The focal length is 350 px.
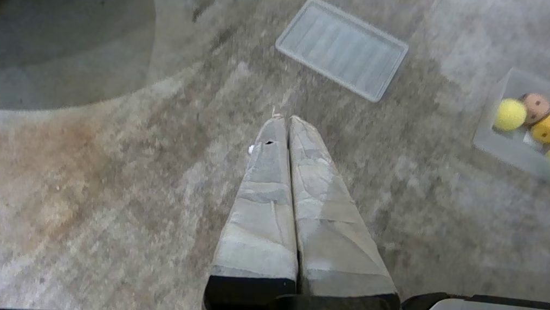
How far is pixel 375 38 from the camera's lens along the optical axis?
2.747 feet

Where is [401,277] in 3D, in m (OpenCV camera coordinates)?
(0.229, 0.222, 0.659)

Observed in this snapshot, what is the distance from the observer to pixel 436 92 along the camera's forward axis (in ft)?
2.638

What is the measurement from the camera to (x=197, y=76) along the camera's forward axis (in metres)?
0.760

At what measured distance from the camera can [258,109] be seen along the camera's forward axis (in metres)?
0.747

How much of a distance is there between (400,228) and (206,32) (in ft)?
1.950

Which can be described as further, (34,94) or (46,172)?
(34,94)

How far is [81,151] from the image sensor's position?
2.224 ft

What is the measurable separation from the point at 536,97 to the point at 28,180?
3.425 ft

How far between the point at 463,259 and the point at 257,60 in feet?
1.892

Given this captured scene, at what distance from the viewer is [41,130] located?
684mm

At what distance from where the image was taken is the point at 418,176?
0.730 m

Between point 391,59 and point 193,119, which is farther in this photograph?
point 391,59

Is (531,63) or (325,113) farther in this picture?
(531,63)

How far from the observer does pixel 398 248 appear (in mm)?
677

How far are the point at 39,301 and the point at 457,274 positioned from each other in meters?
0.749

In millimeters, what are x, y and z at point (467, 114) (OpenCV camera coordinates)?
(421, -90, 792)

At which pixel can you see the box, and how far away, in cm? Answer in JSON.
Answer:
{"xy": [502, 146], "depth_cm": 75.0}
